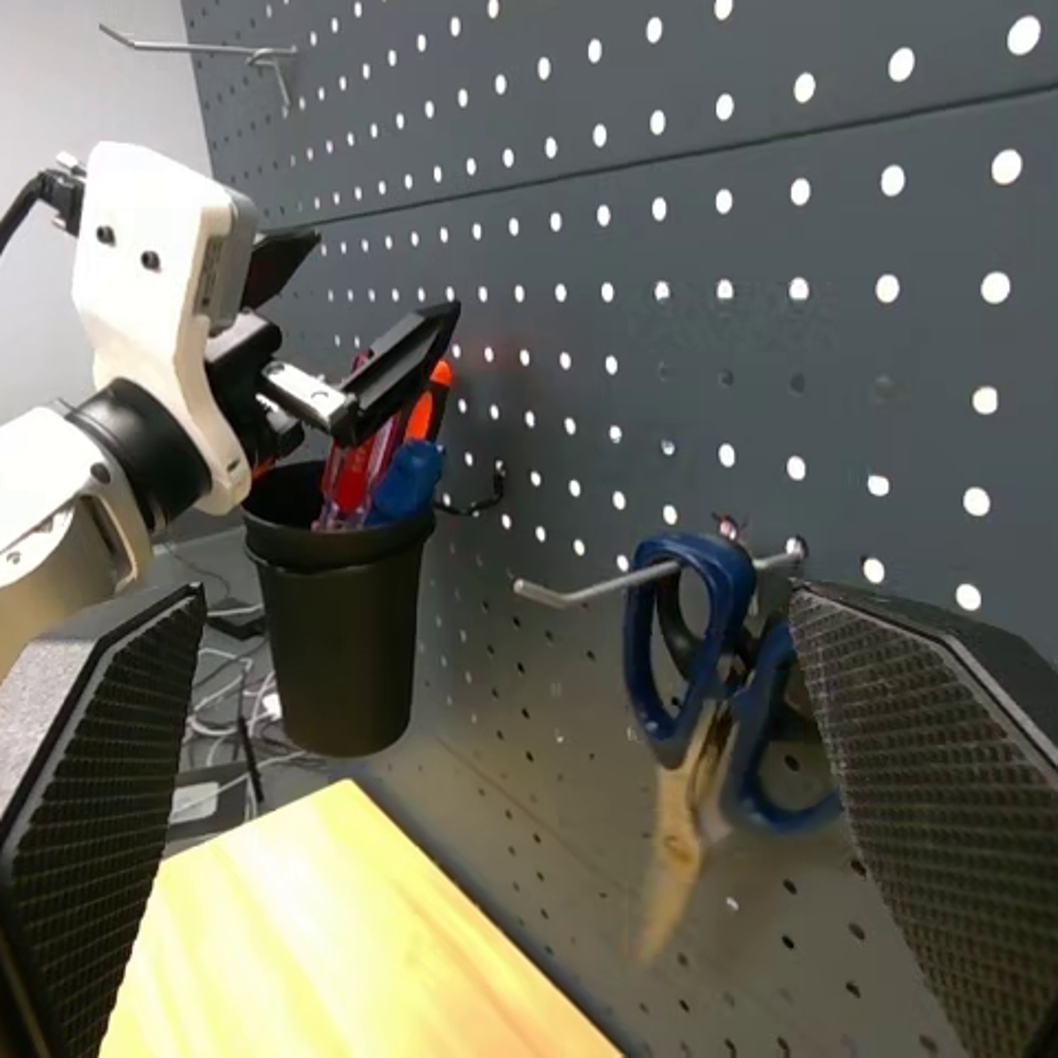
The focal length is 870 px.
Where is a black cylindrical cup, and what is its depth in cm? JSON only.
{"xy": [331, 706], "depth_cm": 35.9}
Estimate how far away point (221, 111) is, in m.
0.522
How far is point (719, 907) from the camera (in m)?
0.299
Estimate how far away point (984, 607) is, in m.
0.186
